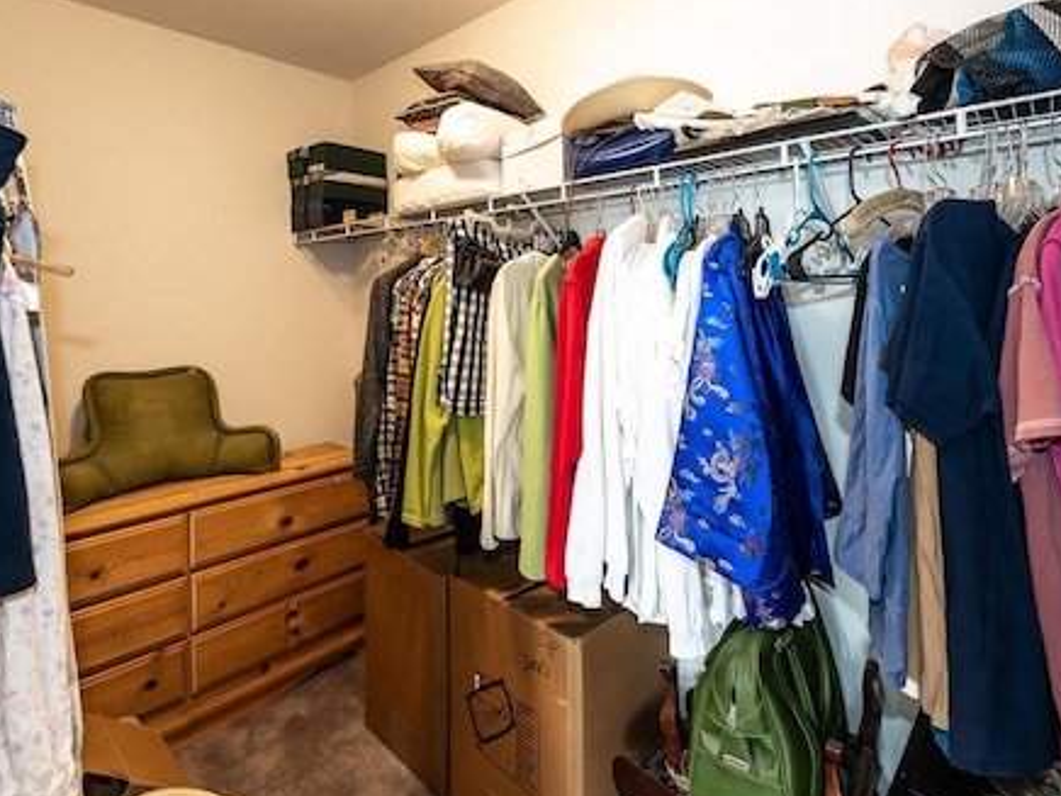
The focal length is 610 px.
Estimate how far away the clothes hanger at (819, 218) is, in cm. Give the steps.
Endpoints: (806, 154), (854, 276)
Actual span: about 27.4 cm
Span in pixels = sqrt((854 - 806)^2 + (276 - 154)^2) = 131 px
Depth = focal length * actual span / span in pixels = 610 * 27.4 / 131 = 127.6 cm
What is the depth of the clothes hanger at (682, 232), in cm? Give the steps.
Endpoints: (694, 175), (671, 286)
Actual span: about 22.3 cm
Span in pixels = sqrt((694 - 671)^2 + (286 - 175)^2) = 113 px
Depth = focal length * actual span / span in pixels = 610 * 22.3 / 113 = 120.4 cm
